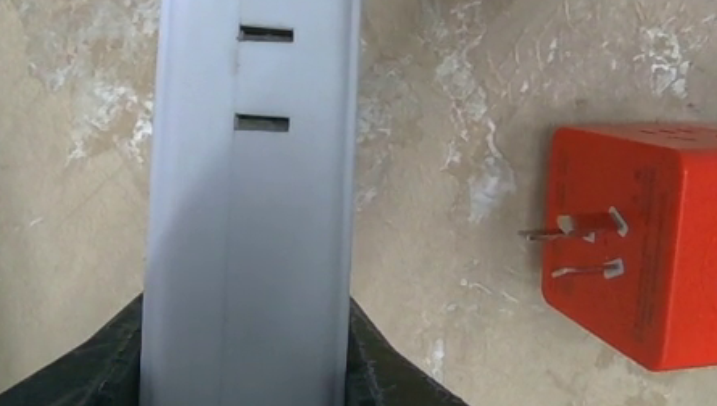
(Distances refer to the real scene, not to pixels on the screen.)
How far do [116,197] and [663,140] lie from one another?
171 millimetres

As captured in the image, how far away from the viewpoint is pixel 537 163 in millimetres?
244

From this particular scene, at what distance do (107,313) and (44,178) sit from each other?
53mm

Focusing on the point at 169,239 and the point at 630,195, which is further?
the point at 630,195

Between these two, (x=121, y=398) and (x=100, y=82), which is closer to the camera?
(x=121, y=398)

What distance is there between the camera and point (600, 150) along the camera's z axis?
20.7 centimetres

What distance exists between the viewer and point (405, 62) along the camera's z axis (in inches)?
9.15

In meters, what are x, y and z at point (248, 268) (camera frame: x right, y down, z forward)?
(-0.016, 0.009, 0.098)

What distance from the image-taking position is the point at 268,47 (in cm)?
9.8

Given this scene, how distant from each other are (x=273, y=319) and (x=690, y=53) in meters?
0.198

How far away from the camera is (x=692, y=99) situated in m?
0.243

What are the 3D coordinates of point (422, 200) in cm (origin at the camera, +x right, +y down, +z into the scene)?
(2.1, -0.1, 24.4)

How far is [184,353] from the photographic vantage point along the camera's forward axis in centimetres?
9.8

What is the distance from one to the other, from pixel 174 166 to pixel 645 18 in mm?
192

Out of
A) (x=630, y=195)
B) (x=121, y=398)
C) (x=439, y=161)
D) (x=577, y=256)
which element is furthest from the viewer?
(x=439, y=161)

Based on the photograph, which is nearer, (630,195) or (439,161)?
(630,195)

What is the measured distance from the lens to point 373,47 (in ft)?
0.756

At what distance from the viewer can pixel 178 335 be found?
0.097m

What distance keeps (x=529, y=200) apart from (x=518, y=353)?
0.057 meters

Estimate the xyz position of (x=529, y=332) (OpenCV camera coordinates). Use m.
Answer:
(0.061, 0.047, 0.258)

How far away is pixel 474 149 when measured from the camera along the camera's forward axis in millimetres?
241

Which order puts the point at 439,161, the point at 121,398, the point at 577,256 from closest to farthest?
the point at 121,398
the point at 577,256
the point at 439,161
